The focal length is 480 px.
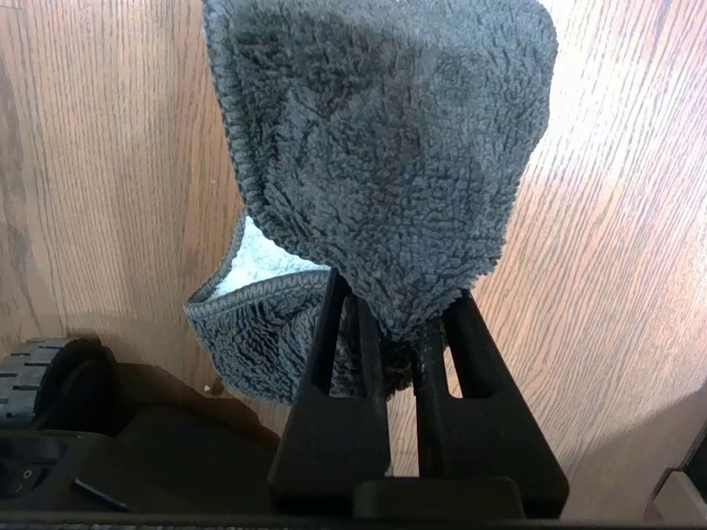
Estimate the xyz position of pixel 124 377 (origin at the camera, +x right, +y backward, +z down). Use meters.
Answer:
(-0.248, -0.511, 0.122)

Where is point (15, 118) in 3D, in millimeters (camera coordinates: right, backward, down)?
(-297, -412, -128)

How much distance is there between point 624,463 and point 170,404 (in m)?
0.518

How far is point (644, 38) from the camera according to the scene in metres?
0.377

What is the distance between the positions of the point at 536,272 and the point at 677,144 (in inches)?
6.29

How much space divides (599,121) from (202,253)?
1.230ft

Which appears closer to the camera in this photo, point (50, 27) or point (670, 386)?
point (50, 27)

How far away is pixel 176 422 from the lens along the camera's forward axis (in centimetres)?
48.8

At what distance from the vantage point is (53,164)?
42.7 centimetres

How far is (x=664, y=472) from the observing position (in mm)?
541

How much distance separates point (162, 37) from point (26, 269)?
270 millimetres

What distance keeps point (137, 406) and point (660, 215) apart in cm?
56.6

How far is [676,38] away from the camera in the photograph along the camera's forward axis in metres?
0.376

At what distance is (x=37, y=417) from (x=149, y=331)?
4.82 inches

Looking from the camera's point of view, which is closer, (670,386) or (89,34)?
(89,34)

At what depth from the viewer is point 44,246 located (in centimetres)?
45.9

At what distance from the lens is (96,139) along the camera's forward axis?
41.7cm

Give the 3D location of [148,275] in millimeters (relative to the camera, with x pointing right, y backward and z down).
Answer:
(-202, -466, 10)

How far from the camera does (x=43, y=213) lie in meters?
0.446

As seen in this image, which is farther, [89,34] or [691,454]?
[691,454]

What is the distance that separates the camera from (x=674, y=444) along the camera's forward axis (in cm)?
52.6
